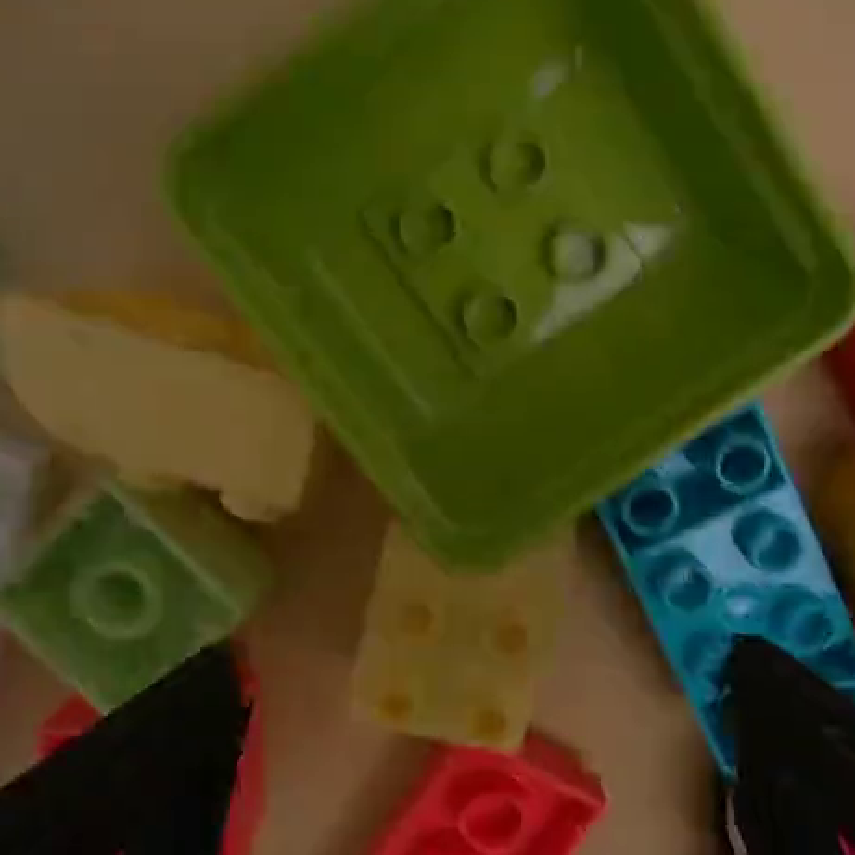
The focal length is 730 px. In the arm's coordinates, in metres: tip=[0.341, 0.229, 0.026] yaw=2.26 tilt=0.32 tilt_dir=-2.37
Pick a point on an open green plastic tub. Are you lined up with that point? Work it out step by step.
Open green plastic tub: pixel (514, 262)
Going straight down, the gripper lands at: (491, 587)
Offset right in the image ≈ 0.004 m
Offset up in the image ≈ 0.055 m
Image right, in the arm's axes = (cos(yaw), sin(yaw)) = (cos(2.26), sin(2.26)) = (-0.636, 0.772)
Image up, in the arm's axes = (-sin(yaw), cos(yaw)) = (-0.772, -0.636)
Move = offset right × image right + offset up × image up = 0.004 × (-0.636, 0.772) + 0.055 × (-0.772, -0.636) = (-0.045, -0.032) m
New position = tip + move = (0.341, 0.229) + (-0.045, -0.032) = (0.296, 0.197) m
Distance to move = √((-0.045)² + (-0.032)²) = 0.055 m
Lined up (within 0.02 m)? 0.055 ≥ 0.02, so no
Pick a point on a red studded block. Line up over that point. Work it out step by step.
Red studded block: pixel (497, 800)
Going straight down, the gripper lands at: (491, 587)
Offset right in the image ≈ 0.000 m
Offset up in the image ≈ -0.047 m
Image right, in the arm's axes = (cos(yaw), sin(yaw)) = (cos(2.26), sin(2.26)) = (-0.636, 0.772)
Image up, in the arm's axes = (-sin(yaw), cos(yaw)) = (-0.772, -0.636)
Move = offset right × image right + offset up × image up = 0.000 × (-0.636, 0.772) + (-0.047) × (-0.772, -0.636) = (0.036, 0.030) m
New position = tip + move = (0.341, 0.229) + (0.036, 0.030) = (0.377, 0.259) m
Distance to move = √(0.036² + 0.030²) = 0.047 m
Lined up already (within 0.02 m)? 0.047 ≥ 0.02, so no
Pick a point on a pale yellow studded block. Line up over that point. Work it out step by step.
Pale yellow studded block: pixel (466, 640)
Going straight down, the gripper lands at: (491, 587)
Offset right in the image ≈ -0.005 m
Offset up in the image ≈ -0.010 m
Image right, in the arm's axes = (cos(yaw), sin(yaw)) = (cos(2.26), sin(2.26)) = (-0.636, 0.772)
Image up, in the arm's axes = (-sin(yaw), cos(yaw)) = (-0.772, -0.636)
Move = offset right × image right + offset up × image up = -0.005 × (-0.636, 0.772) + (-0.010) × (-0.772, -0.636) = (0.011, 0.003) m
New position = tip + move = (0.341, 0.229) + (0.011, 0.003) = (0.352, 0.232) m
Distance to move = √(0.011² + 0.003²) = 0.011 m
Lined up already (within 0.02 m)? 0.011 < 0.02, so yes
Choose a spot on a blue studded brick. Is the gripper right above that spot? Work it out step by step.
Blue studded brick: pixel (737, 559)
Going straight down, the gripper lands at: (491, 587)
Offset right in the image ≈ 0.042 m
Offset up in the image ≈ 0.005 m
Image right, in the arm's axes = (cos(yaw), sin(yaw)) = (cos(2.26), sin(2.26)) = (-0.636, 0.772)
Image up, in the arm's axes = (-sin(yaw), cos(yaw)) = (-0.772, -0.636)
Move = offset right × image right + offset up × image up = 0.042 × (-0.636, 0.772) + 0.005 × (-0.772, -0.636) = (-0.031, 0.029) m
New position = tip + move = (0.341, 0.229) + (-0.031, 0.029) = (0.310, 0.258) m
Distance to move = √((-0.031)² + 0.029²) = 0.042 m
Lined up (within 0.02 m)? 0.042 ≥ 0.02, so no
